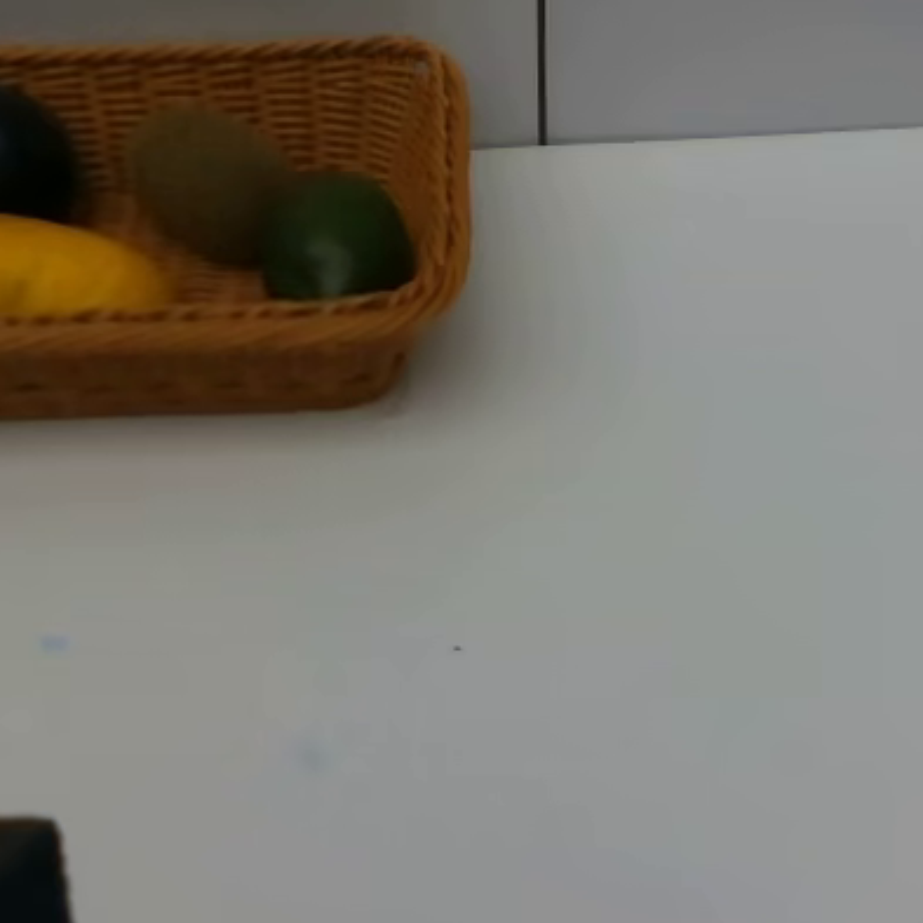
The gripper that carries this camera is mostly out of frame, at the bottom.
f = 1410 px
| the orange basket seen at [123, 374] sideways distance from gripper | 13.9cm left |
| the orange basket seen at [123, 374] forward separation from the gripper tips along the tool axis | 36.9cm |
